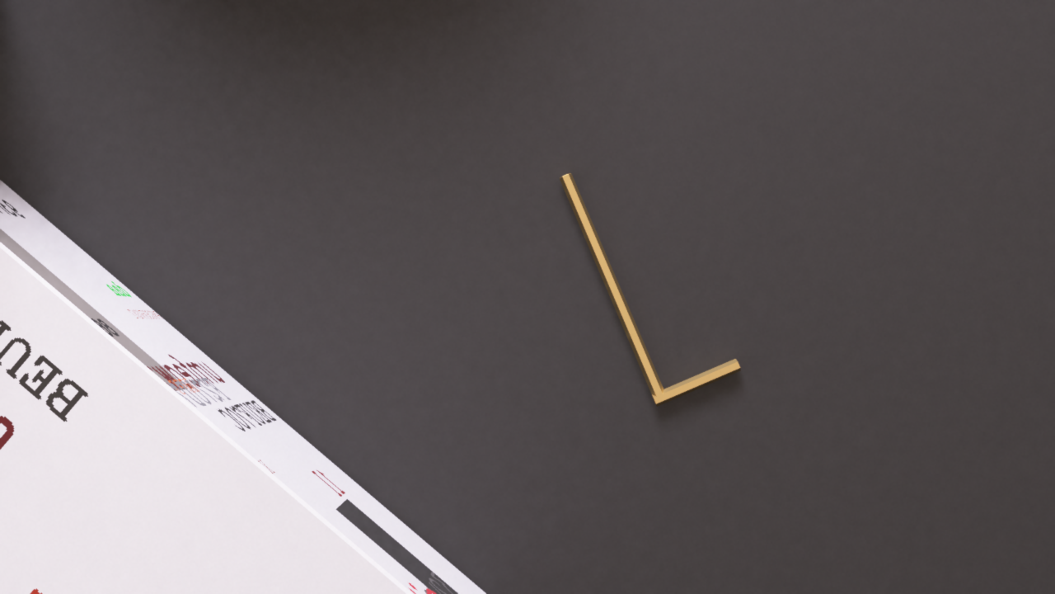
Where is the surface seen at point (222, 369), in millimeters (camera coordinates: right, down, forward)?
(-83, 20, 428)

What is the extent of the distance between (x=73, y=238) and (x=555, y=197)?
5.19 inches

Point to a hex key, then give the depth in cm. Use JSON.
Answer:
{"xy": [627, 316], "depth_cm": 42.5}

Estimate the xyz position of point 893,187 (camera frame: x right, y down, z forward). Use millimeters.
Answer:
(100, -30, 429)

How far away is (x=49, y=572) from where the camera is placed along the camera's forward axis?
1.152 ft

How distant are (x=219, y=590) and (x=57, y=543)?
0.124 feet

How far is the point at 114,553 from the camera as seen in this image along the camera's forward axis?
0.351 metres

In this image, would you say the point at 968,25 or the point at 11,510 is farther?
the point at 968,25

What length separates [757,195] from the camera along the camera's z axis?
42.9cm

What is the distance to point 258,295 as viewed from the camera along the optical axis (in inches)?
16.86

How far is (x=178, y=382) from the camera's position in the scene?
0.364m

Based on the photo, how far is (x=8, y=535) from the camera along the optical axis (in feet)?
1.152

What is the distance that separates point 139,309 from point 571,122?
0.412ft

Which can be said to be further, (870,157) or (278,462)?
(870,157)

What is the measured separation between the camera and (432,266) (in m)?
0.428

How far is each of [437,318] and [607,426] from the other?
0.055 meters

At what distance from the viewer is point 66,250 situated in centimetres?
40.8

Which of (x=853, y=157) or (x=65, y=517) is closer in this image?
(x=65, y=517)
